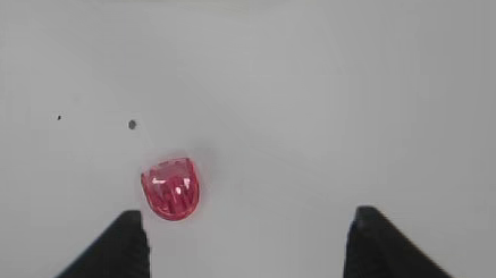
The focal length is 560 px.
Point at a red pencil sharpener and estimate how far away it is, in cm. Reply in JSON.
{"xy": [170, 188], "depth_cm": 37.9}
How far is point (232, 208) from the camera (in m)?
0.399
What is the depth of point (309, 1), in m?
0.421
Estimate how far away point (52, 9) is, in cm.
39.9
